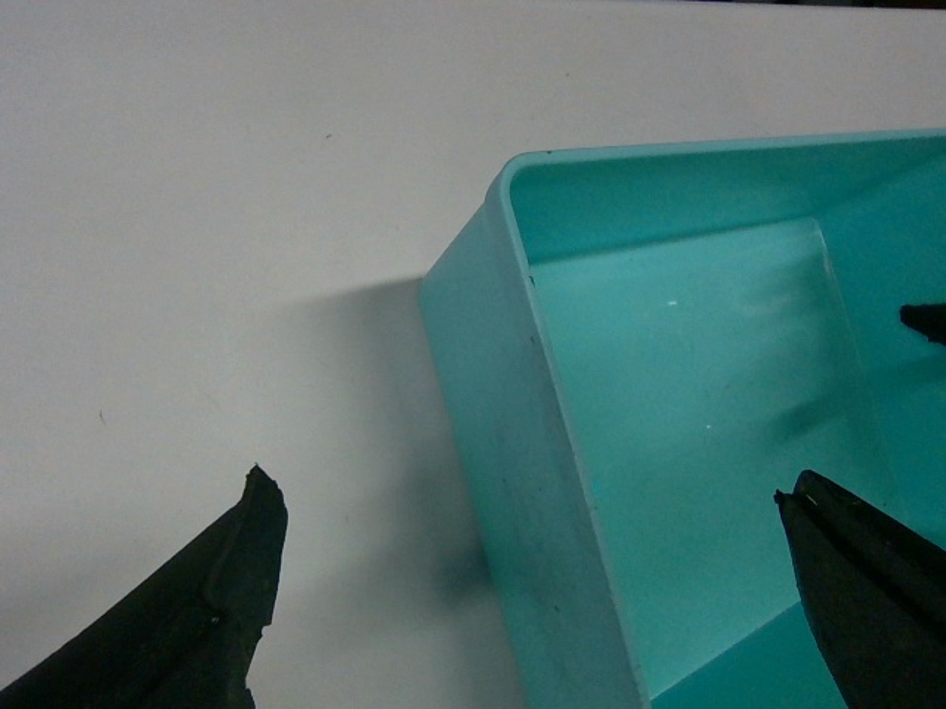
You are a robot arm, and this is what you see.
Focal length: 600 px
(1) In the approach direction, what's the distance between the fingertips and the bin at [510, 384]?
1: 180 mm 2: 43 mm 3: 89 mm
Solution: 3
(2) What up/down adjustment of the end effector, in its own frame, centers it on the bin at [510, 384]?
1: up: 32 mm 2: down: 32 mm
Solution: 2
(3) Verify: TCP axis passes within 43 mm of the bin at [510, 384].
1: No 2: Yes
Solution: 2
